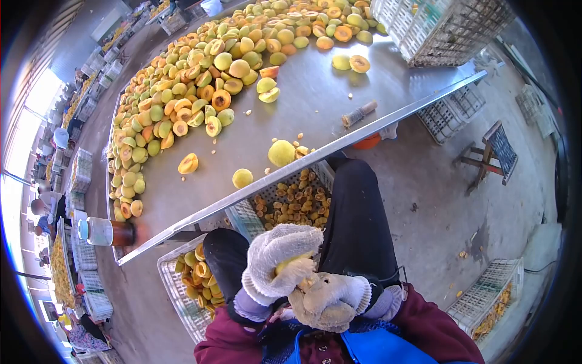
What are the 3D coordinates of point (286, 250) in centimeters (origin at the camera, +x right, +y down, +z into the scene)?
(0.1, 7.2, 18.3)

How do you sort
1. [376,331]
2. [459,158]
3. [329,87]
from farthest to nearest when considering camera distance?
[459,158] > [329,87] > [376,331]

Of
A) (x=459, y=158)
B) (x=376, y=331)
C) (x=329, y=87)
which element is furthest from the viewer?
(x=459, y=158)

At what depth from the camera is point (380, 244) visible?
33.2 cm

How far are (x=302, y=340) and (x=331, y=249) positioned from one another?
0.714ft

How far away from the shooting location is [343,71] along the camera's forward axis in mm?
485

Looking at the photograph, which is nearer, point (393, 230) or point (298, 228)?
point (298, 228)

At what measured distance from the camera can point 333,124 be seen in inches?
17.84

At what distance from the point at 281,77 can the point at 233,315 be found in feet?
2.042

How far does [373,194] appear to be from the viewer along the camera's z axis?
35.4cm

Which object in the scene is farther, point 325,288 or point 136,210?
point 136,210

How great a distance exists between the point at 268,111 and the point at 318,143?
0.175 metres

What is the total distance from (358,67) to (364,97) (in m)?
0.098

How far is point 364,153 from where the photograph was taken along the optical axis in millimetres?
827

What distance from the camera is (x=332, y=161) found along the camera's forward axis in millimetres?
557

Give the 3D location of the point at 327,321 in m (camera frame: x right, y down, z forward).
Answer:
(0.052, 0.176, 0.179)

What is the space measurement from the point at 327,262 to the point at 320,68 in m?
0.555

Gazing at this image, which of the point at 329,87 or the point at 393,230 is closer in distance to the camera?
the point at 329,87

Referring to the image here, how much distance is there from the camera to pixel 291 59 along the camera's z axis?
1.749ft

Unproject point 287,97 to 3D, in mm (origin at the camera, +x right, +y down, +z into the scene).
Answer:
(5, -240, 500)

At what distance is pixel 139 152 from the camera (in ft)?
1.759

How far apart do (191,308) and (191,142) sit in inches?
27.89

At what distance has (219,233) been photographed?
0.464 metres
